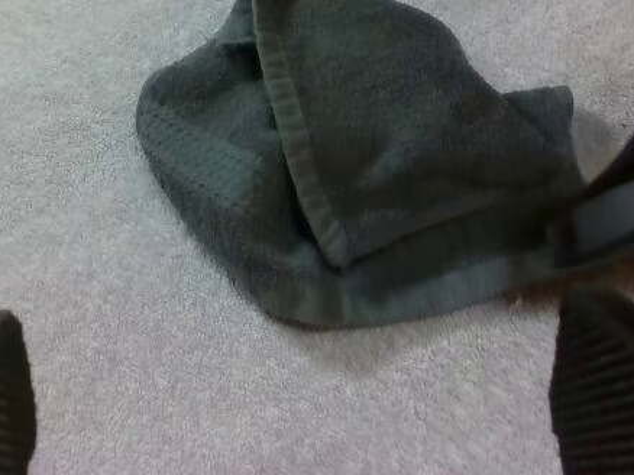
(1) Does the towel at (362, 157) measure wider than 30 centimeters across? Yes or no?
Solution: No
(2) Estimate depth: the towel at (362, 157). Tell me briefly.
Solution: 39.8 centimeters, roughly.
